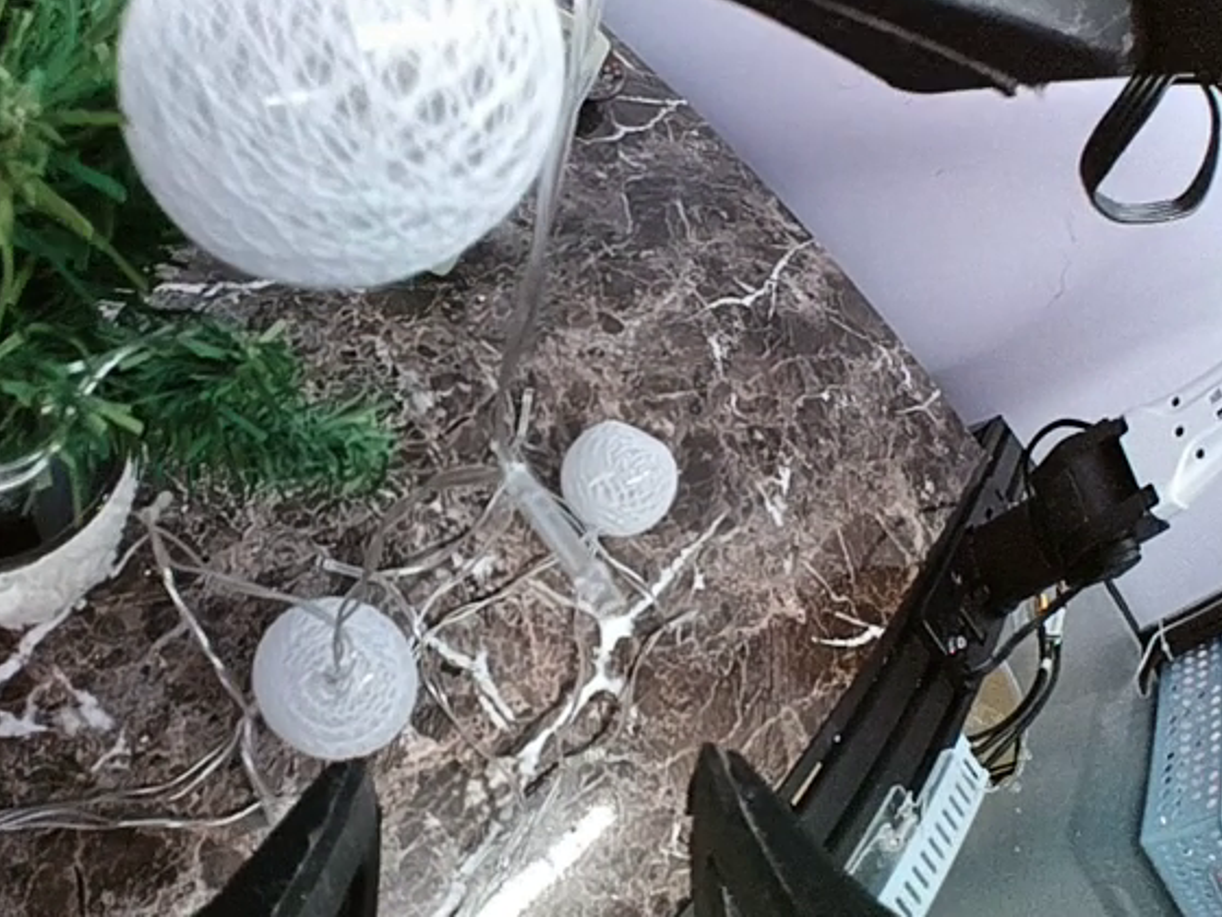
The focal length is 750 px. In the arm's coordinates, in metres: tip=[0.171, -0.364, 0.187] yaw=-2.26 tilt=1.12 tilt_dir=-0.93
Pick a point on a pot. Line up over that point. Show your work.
Pot: pixel (20, 562)
Going straight down, the gripper lands at: (306, 832)
Error right in the image ≈ -0.098 m
Error up in the image ≈ 0.051 m
Image right, in the arm's axes = (cos(yaw), sin(yaw)) = (cos(-2.26), sin(-2.26)) = (-0.636, -0.772)
Image up, in the arm's axes = (-sin(yaw), cos(yaw)) = (0.772, -0.636)
Move = error right × image right + error up × image up = -0.098 × (-0.636, -0.772) + 0.051 × (0.772, -0.636) = (0.102, 0.043) m
New position = tip + move = (0.171, -0.364) + (0.102, 0.043) = (0.273, -0.321) m
Distance to move = √(0.102² + 0.043²) = 0.111 m
Lined up before the move (within 0.02 m)? 0.111 ≥ 0.02, so no
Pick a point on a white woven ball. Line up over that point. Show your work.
White woven ball: pixel (341, 38)
Going straight down, the gripper lands at: (306, 832)
Error right in the image ≈ -0.049 m, after correcting for the viewing angle (in raw pixels, the point is right of the landing spot)
Error up in the image ≈ 0.049 m
Image right, in the arm's axes = (cos(yaw), sin(yaw)) = (cos(-2.26), sin(-2.26)) = (-0.636, -0.772)
Image up, in the arm's axes = (-sin(yaw), cos(yaw)) = (0.772, -0.636)
Move = error right × image right + error up × image up = -0.049 × (-0.636, -0.772) + 0.049 × (0.772, -0.636) = (0.069, 0.007) m
New position = tip + move = (0.171, -0.364) + (0.069, 0.007) = (0.240, -0.357) m
Distance to move = √(0.069² + 0.007²) = 0.069 m
Lined up before the move (within 0.02 m)? 0.069 ≥ 0.02, so no
